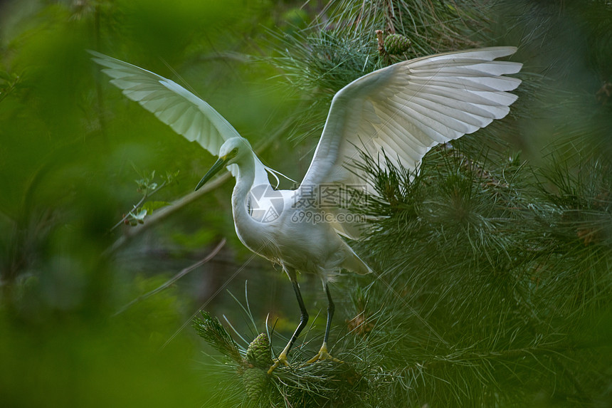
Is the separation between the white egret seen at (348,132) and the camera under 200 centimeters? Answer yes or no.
yes

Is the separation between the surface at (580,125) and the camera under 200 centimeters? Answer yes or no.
yes

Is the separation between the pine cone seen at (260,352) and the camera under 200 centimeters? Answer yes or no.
yes

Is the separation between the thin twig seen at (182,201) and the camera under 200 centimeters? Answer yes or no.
yes

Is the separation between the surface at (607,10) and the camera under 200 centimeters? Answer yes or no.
yes

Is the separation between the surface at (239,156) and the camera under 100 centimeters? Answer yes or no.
no

